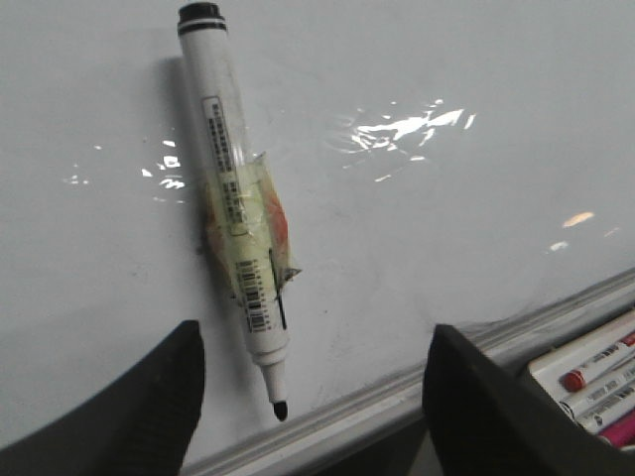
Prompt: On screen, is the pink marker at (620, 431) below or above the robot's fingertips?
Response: Below

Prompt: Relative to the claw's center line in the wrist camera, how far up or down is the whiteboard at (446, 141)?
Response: Up: 2.5cm

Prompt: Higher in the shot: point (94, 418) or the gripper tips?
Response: The gripper tips

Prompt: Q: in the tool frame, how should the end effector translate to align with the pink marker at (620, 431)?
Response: Right: 24.2cm; down: 22.3cm

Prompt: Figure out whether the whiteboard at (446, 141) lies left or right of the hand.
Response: Right

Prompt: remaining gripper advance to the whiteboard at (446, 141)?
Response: 13.0cm

